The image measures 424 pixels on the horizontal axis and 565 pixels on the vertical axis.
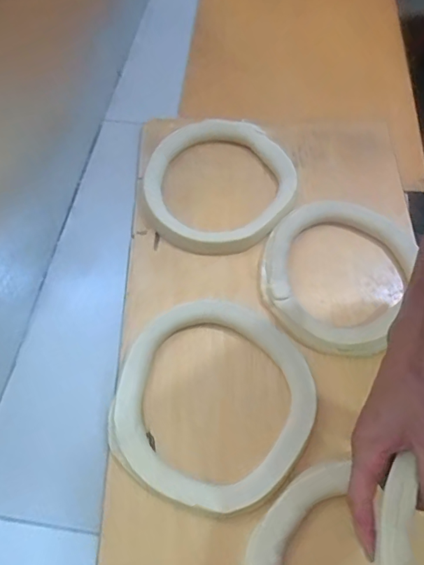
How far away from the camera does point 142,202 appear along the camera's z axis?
68.1 centimetres

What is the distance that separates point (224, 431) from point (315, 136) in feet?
1.640

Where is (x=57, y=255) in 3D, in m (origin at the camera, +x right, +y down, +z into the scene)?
(-0.224, -0.039, 0.651)

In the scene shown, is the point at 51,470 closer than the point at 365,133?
Yes

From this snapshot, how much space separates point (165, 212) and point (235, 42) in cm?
48.3

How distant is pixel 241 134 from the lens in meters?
0.748

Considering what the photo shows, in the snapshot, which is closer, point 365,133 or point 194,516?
point 194,516

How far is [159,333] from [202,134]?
0.355m

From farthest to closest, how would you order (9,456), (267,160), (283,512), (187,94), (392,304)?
1. (187,94)
2. (267,160)
3. (392,304)
4. (9,456)
5. (283,512)

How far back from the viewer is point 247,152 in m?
0.736

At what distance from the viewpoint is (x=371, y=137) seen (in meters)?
0.738

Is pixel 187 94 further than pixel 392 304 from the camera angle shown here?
Yes

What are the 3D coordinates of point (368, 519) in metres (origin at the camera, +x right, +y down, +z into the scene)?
(0.125, 0.190, 0.360)

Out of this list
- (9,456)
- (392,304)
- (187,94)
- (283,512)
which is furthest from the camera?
(187,94)

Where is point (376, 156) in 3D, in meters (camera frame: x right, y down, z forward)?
(0.261, -0.199, 0.714)

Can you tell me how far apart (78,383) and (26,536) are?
0.591ft

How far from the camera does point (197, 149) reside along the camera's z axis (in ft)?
2.388

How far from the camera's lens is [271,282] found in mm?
598

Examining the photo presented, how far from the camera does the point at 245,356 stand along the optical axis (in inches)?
22.66

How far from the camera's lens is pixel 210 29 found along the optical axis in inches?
35.37

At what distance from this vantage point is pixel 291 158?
726mm

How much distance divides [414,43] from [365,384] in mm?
1064

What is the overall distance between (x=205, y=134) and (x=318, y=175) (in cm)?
19.6
